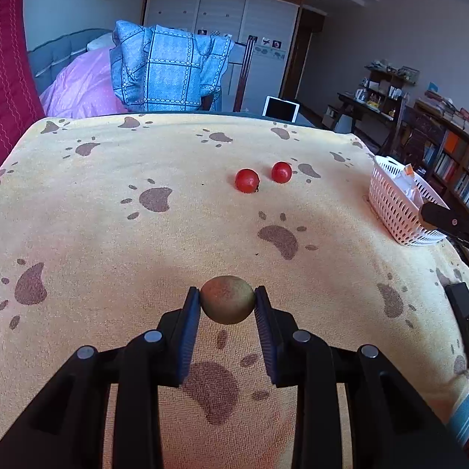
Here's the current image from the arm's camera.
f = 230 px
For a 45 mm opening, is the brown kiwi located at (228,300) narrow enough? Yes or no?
Yes.
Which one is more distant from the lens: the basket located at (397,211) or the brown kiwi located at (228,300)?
The basket sits farther back.
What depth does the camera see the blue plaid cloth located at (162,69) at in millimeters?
Roughly 512 mm.
